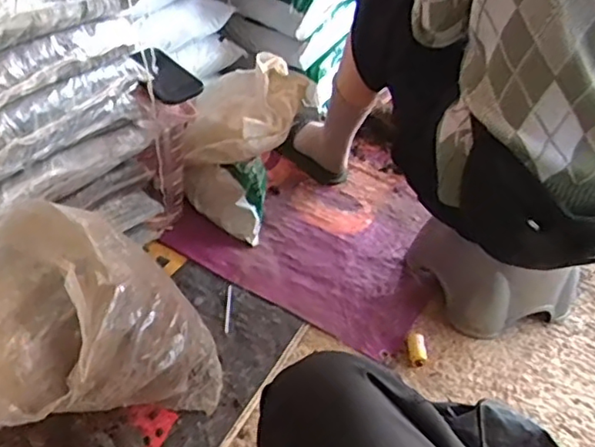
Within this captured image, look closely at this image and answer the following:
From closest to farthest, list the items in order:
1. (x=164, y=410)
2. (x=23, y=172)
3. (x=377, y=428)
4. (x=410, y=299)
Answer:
(x=377, y=428), (x=23, y=172), (x=164, y=410), (x=410, y=299)

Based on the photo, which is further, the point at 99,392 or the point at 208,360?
the point at 208,360

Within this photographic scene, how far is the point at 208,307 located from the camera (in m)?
1.026

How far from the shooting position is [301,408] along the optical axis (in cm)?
45.5

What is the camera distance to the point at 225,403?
89.1 cm

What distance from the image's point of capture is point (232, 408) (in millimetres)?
888

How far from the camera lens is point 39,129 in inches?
29.83

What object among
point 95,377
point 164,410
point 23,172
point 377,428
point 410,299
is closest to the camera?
point 377,428

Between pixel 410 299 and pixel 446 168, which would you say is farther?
pixel 410 299

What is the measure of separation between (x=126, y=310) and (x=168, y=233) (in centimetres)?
43.4

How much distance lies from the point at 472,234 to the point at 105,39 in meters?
0.592

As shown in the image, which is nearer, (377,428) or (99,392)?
(377,428)

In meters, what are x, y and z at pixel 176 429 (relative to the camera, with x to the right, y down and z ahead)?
(-0.176, 0.300, 0.857)

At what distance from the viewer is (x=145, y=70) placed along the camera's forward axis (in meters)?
0.924

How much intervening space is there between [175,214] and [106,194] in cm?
21.7

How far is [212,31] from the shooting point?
1.227 metres

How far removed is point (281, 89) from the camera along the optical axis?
1026 millimetres

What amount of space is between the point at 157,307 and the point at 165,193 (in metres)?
0.365

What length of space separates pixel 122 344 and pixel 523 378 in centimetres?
63.8

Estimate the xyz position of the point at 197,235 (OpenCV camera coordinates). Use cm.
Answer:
(-19.3, 2.3, 114.5)

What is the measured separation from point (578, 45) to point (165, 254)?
0.730 metres

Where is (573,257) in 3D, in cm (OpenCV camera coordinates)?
(36.7, 4.6, 82.2)

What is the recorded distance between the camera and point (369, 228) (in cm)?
119.3
